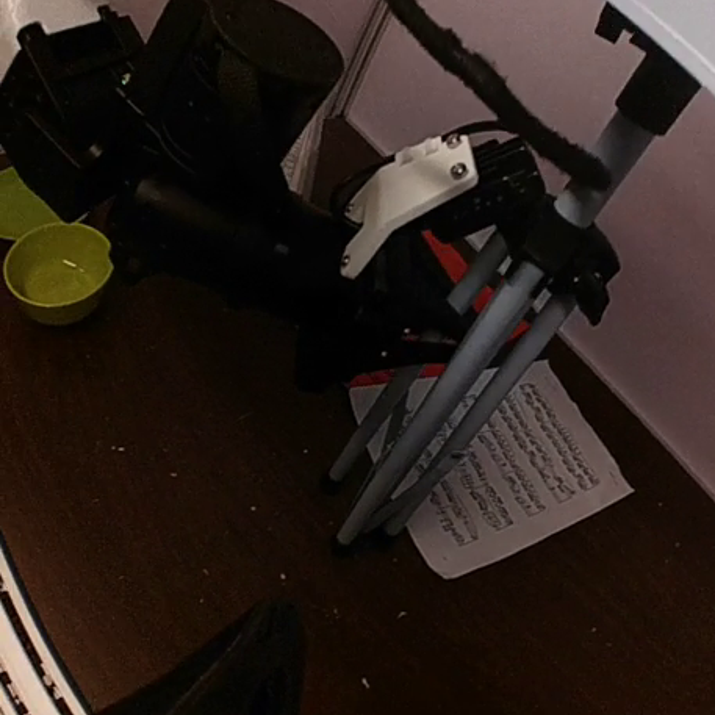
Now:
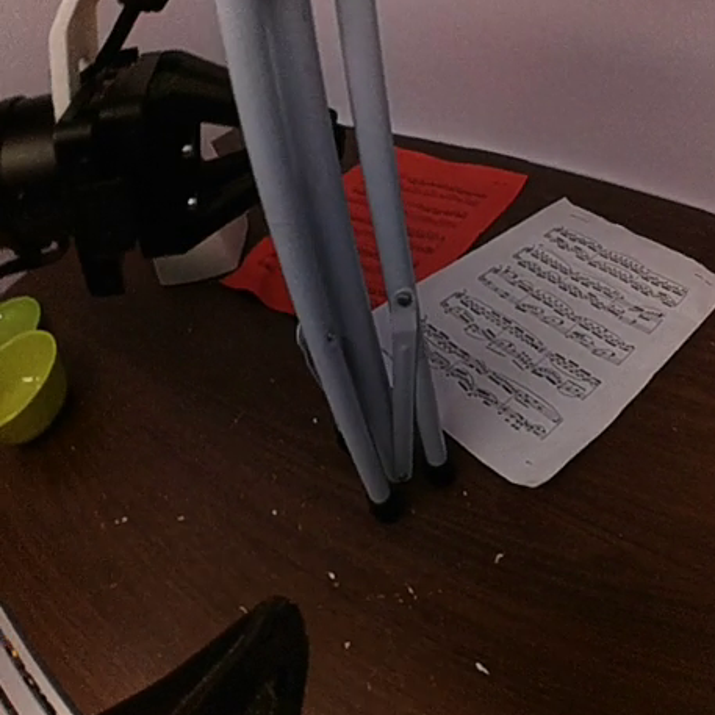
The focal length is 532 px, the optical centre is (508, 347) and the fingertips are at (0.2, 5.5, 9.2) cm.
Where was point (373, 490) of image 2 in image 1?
[343, 533]
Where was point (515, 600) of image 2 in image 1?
[402, 646]
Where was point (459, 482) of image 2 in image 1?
[393, 550]
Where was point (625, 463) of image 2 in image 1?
[506, 588]
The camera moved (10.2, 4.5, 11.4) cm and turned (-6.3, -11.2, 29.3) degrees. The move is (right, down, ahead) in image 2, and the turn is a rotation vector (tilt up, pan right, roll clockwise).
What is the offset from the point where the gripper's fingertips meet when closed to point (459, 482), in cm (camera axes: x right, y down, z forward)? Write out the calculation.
Match in image 1: (393, 550)
Lens distortion: noticeable, but triangulation still works here
Without the rotation = (393, 550) rotated by (6.3, 11.2, -29.3) degrees = (591, 490)
Shift in x = 591 - 459 = 132 px
Pixels from centre = 591 - 508 = 83 px
Depth = (focal length × move right - pixels from centre × move ahead) / shift = (532 × 10.2 - 83 × 11.4) / 132 = (5426.4 - 946.2) / 132 = 4480.2 / 132 = 33.9 cm
Right of the camera ≈ -3.2 cm
Down from the camera ≈ 8.9 cm
Offset = (right, down, depth) - fingertips = (-3.2, 8.9, 33.9) - (0.2, 5.5, 9.2) = (-3.4, 3.4, 24.7) cm
Between the fingers? no
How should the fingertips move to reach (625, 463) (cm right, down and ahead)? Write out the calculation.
Match in image 1: (506, 588)
Lens distortion: too large to triangulate
Estimated depth ≈ 34.6 cm
Right of the camera ≈ 7.8 cm
Down from the camera ≈ 7.8 cm
Offset = (right, down, depth) - fingertips = (7.8, 7.8, 34.6) - (0.2, 5.5, 9.2) = (7.6, 2.3, 25.4) cm
Between the fingers? no
